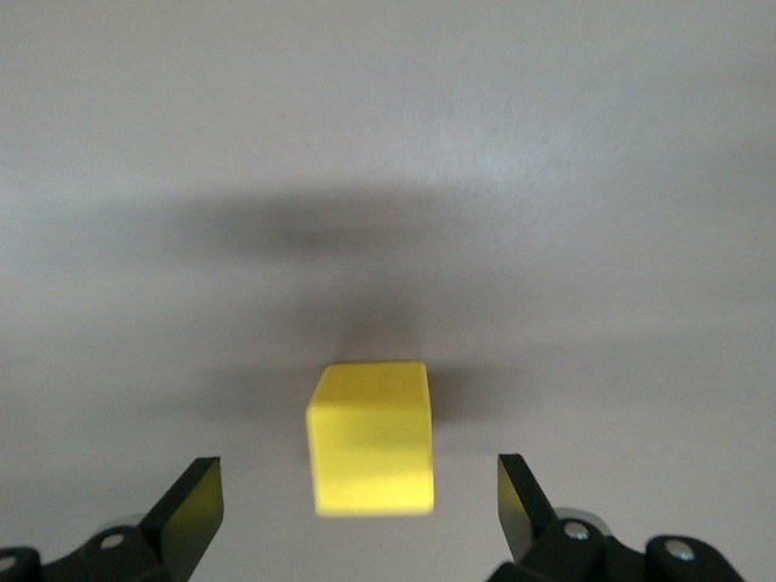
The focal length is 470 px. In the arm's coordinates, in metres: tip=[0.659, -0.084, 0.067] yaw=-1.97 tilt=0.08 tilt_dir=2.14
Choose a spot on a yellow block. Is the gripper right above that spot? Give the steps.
Yellow block: pixel (370, 409)
Spot straight below the gripper: (366, 428)
Gap right in the image ≈ 0.001 m
Gap up in the image ≈ 0.008 m
Image right, in the arm's axes = (cos(yaw), sin(yaw)) = (cos(-1.97), sin(-1.97)) = (-0.389, -0.921)
Image up, in the arm's axes = (-sin(yaw), cos(yaw)) = (0.921, -0.389)
Move = gap right · image right + gap up · image up = 0.001 · (-0.389, -0.921) + 0.008 · (0.921, -0.389) = (0.007, -0.004) m
New position = tip + move = (0.659, -0.084) + (0.007, -0.004) = (0.666, -0.088) m
Distance to move = √(0.007² + (-0.004)²) = 0.008 m
Lined up (within 0.02 m)? 0.008 < 0.02, so yes
